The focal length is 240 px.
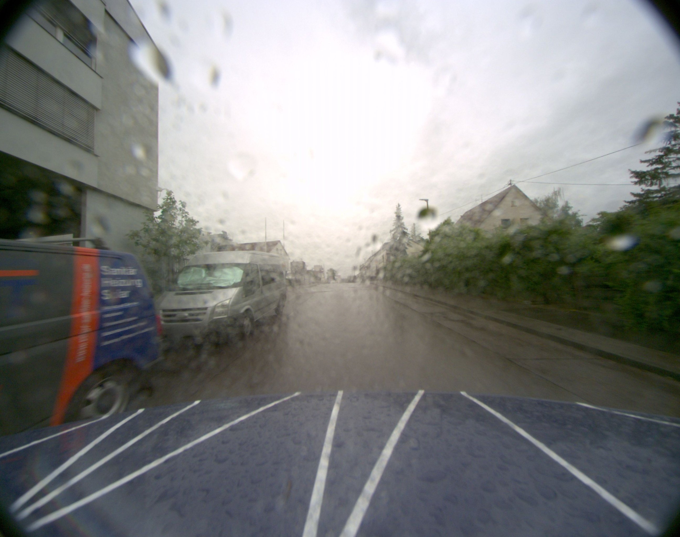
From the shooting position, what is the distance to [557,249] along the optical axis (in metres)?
7.93

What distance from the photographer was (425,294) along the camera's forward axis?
1411cm

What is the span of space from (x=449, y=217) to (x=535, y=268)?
12.0m

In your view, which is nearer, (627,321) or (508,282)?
(627,321)

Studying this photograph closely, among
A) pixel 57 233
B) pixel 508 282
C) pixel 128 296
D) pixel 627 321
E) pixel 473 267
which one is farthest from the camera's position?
pixel 57 233

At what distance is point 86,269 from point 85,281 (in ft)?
0.42

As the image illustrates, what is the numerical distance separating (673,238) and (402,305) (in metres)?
7.97

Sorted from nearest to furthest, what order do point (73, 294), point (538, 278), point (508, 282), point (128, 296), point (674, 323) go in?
point (73, 294) < point (128, 296) < point (674, 323) < point (538, 278) < point (508, 282)

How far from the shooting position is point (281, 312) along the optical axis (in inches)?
350

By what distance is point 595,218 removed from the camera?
98.5ft

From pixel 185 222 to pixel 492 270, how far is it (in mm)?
15140

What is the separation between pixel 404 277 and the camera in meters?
23.2

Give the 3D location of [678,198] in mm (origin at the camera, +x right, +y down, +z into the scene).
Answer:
(27636, -5973, 19600)

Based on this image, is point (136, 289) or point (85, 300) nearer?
point (85, 300)

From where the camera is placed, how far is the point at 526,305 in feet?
26.8

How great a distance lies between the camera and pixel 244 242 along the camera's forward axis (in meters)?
63.3

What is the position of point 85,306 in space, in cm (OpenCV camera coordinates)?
(-247, 34, 230)

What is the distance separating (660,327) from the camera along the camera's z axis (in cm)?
456

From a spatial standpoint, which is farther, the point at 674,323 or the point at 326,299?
the point at 326,299

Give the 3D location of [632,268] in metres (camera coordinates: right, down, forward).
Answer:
(6.00, -0.05, 4.92)

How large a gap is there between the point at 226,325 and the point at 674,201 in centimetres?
3388

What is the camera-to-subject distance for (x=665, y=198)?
20.6 m

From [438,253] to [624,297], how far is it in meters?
10.4
